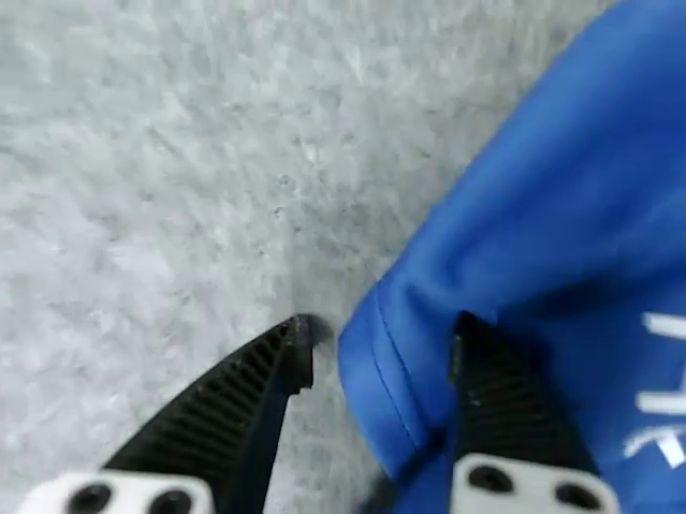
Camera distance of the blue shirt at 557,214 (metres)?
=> Roughly 0.110 m.
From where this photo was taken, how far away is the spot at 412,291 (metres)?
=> Depth: 0.114 m.
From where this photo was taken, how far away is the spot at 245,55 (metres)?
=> Estimated at 0.102 m.
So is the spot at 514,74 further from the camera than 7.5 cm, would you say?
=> Yes
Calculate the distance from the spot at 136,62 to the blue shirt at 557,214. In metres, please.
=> Looks like 0.096 m.
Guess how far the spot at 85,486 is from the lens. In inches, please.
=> I'd say 2.8 in.
